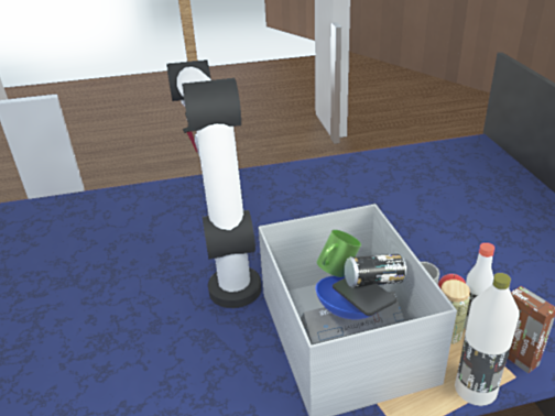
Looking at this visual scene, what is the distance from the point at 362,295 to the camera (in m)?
1.170

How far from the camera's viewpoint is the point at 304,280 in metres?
1.461

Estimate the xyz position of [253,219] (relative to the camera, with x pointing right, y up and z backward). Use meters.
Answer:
(-0.072, -0.036, -1.753)

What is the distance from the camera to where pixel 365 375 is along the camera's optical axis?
1100 mm

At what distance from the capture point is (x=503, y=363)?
1084 mm

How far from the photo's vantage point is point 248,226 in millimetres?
1334

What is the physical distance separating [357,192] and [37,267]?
99.2 cm

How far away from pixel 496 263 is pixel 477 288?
1.032 ft

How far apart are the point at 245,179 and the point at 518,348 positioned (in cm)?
107.1

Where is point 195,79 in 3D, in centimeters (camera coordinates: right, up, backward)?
(-19.2, 30.2, -134.7)

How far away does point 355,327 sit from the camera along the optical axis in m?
1.251

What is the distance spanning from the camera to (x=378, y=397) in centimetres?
115.1

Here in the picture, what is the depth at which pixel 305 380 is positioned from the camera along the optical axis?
3.644 ft

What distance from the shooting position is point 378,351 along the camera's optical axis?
3.513ft

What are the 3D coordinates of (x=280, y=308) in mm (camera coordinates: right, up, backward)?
(7, -225, -1249)

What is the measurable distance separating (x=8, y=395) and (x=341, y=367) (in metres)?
0.732

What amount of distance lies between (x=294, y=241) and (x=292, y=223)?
0.178 ft
